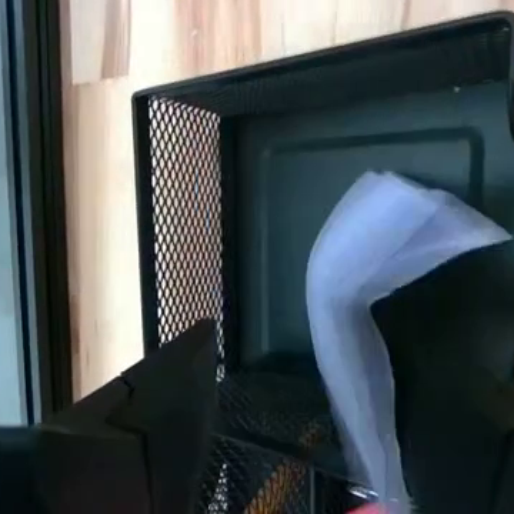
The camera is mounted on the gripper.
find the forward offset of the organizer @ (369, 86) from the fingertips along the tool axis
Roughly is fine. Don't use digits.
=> Forty-three millimetres
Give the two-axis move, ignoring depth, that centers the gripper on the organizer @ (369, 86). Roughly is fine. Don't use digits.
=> Right twenty-two millimetres, up fifty-seven millimetres
